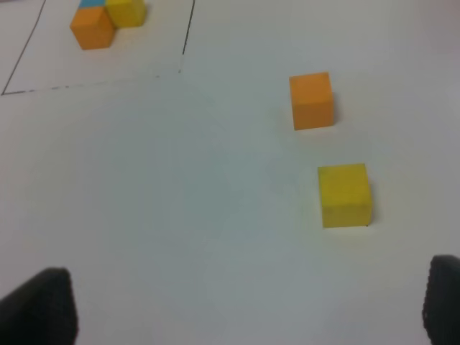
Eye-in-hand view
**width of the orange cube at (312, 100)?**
4.0 cm

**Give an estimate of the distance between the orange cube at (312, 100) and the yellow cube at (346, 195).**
11.5 cm

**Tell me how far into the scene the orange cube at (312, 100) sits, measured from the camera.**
43.0 cm

